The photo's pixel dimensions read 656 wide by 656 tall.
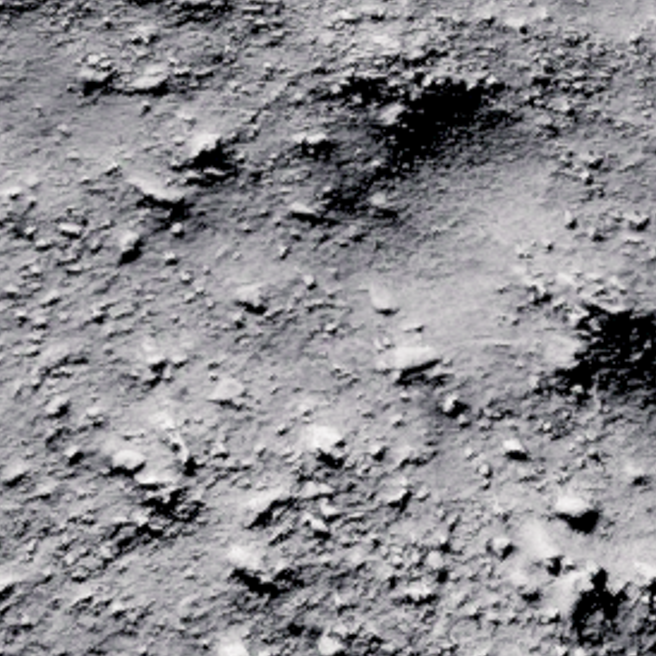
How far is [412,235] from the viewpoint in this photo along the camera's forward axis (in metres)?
2.50

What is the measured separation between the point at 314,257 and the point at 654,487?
1083mm

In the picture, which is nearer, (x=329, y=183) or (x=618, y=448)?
(x=618, y=448)

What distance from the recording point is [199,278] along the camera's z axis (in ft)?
7.37

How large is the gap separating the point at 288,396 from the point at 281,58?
1.34m

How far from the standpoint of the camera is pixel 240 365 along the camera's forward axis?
2.16 m

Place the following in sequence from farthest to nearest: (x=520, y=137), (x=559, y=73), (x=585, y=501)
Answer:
(x=559, y=73)
(x=520, y=137)
(x=585, y=501)

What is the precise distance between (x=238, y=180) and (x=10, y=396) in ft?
3.21

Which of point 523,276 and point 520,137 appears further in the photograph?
point 520,137

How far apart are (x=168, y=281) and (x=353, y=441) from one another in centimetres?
68

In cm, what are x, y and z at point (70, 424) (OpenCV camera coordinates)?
(-67, 24, 197)

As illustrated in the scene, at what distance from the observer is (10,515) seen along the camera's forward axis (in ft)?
6.05

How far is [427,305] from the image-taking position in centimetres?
239

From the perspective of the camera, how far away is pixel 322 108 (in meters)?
2.69

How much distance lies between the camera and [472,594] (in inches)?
80.0

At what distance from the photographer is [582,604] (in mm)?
2092

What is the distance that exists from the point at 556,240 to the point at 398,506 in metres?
1.08

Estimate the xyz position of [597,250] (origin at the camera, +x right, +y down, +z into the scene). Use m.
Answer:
(0.86, -0.28, 2.66)

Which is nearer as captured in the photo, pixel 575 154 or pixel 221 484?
pixel 221 484

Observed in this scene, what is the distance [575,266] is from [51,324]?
165cm

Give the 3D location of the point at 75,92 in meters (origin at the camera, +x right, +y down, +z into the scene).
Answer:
(-0.88, -0.82, 2.47)

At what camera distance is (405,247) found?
2.48m

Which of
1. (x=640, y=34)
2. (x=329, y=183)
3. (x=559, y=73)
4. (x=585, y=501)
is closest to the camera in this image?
(x=585, y=501)
